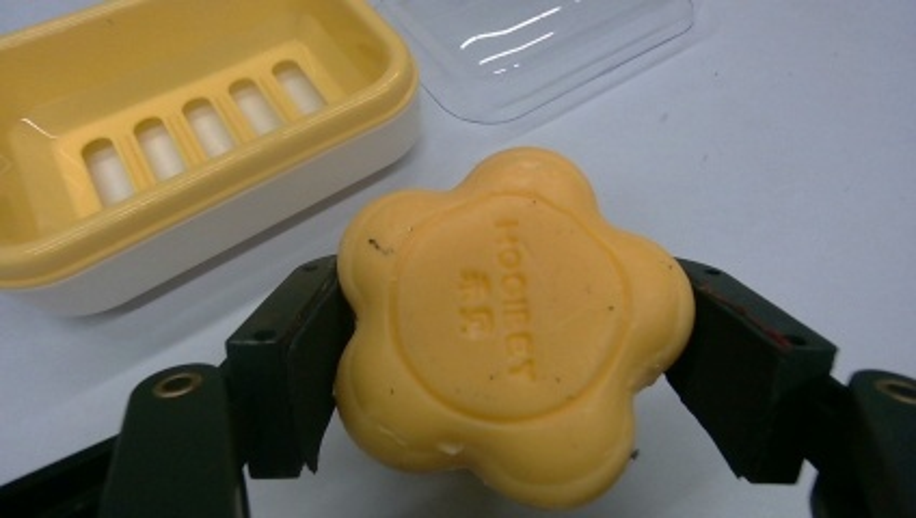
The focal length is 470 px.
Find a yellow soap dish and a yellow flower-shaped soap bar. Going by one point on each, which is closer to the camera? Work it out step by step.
Yellow soap dish: at (199, 113), depth ≈ 17.0 cm
Yellow flower-shaped soap bar: at (523, 305), depth ≈ 6.4 cm
Compare the depths: 6.4 < 17.0
Answer: yellow flower-shaped soap bar
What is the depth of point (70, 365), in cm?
13.2
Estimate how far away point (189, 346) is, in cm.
13.5
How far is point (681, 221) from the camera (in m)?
0.155
